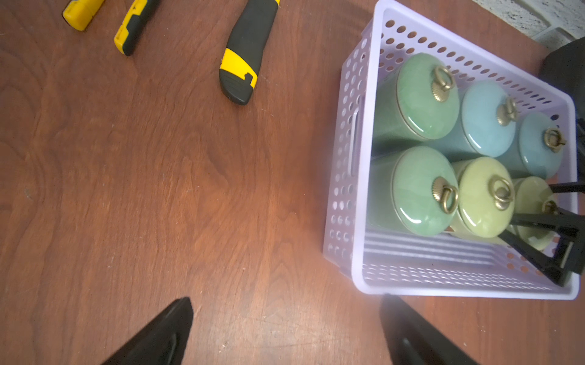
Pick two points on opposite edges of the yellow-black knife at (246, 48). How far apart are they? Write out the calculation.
Real span: about 3.7 cm
Edge pixels: (227, 43), (263, 53)
Span in pixels = sqrt((263 - 227)^2 + (53 - 43)^2) = 37 px
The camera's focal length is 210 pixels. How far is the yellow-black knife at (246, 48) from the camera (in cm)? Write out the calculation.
Distance = focal length * real span / span in pixels = 210 * 3.7 / 37 = 21.0 cm
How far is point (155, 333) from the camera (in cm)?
6.8
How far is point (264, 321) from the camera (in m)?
0.221
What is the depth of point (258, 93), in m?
0.235
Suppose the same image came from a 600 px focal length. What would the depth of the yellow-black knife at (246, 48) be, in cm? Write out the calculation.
Distance = focal length * real span / span in pixels = 600 * 3.7 / 37 = 60.0 cm
